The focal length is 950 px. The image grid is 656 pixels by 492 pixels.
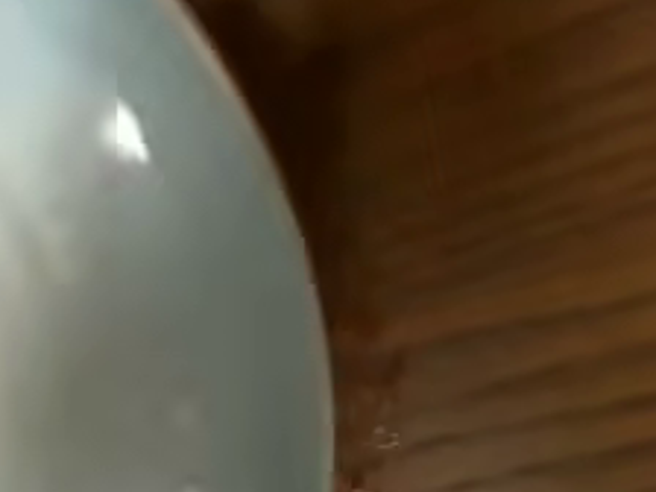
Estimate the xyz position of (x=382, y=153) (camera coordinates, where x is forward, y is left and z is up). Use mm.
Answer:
(142, -7, 13)

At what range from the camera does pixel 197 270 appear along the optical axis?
139 mm

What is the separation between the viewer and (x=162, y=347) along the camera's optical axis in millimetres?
142

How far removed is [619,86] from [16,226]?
0.288 ft

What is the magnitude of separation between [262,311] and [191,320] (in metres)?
0.011

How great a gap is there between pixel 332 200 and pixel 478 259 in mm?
24

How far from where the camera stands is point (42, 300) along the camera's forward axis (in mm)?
139

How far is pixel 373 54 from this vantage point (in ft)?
0.452

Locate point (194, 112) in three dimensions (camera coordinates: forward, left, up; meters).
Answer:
(0.132, 0.019, 0.018)

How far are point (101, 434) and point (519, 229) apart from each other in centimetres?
7.1

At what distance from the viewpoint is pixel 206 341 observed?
0.464 ft

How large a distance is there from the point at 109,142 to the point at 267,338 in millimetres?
37

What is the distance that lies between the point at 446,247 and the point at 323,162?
0.89 inches

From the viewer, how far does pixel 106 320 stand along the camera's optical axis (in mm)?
140

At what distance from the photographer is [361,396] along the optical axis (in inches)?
6.01

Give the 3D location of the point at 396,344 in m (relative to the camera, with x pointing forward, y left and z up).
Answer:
(0.150, -0.010, -0.016)

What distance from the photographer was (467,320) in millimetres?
150

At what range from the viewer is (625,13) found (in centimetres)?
13.8
